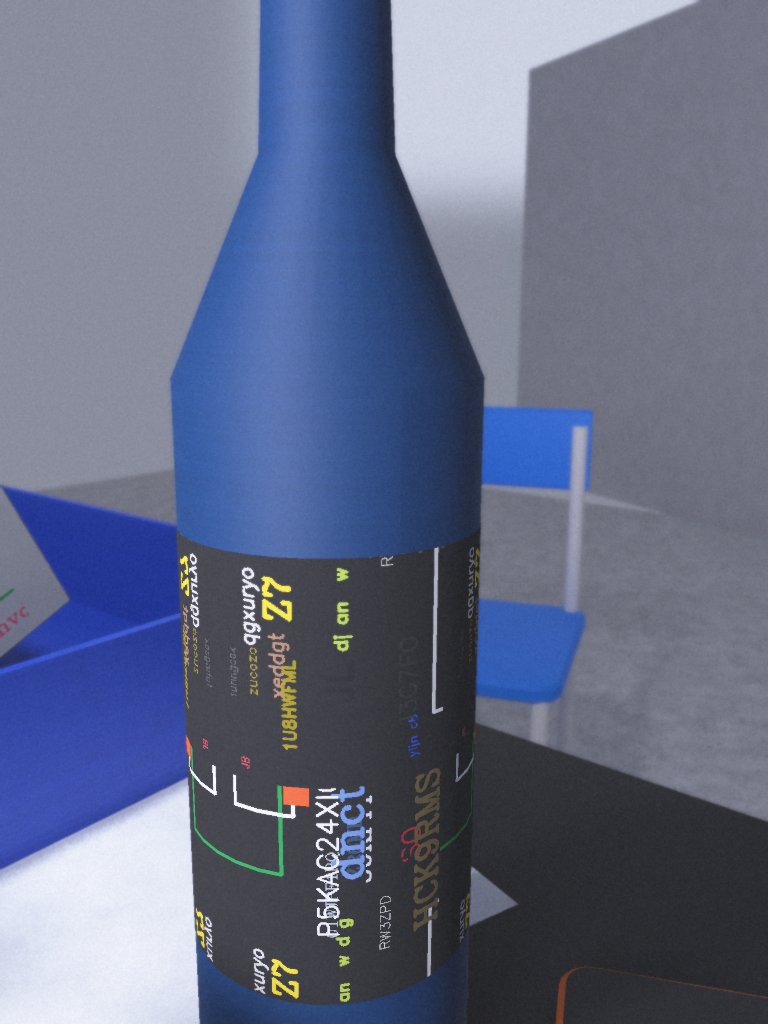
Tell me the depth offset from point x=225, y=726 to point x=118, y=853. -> About 13.5 cm.
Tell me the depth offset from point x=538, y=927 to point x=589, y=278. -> About 485.5 cm.
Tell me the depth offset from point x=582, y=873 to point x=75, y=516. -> About 28.2 cm.
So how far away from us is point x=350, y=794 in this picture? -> About 20.3 cm.
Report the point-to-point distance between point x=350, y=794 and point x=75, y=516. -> About 46.3 cm.
